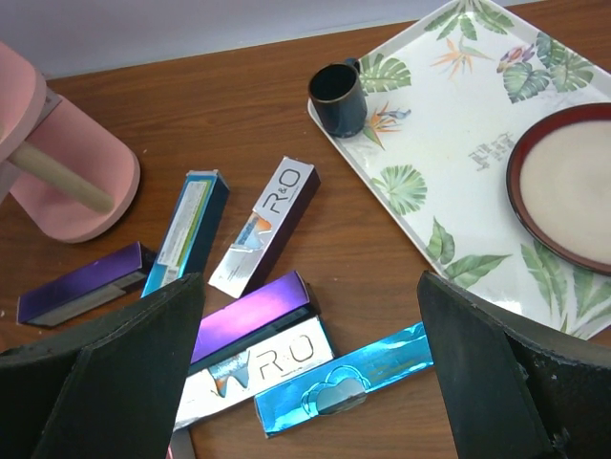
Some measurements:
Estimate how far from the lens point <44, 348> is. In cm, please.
Somewhere near 8 cm.
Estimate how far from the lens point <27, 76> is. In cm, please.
Somewhere near 43 cm.
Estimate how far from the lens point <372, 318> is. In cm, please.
Somewhere near 41 cm.
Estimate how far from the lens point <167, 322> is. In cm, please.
Somewhere near 11 cm.
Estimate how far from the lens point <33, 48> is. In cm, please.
Somewhere near 73 cm.
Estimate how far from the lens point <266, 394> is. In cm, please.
Somewhere near 36 cm.
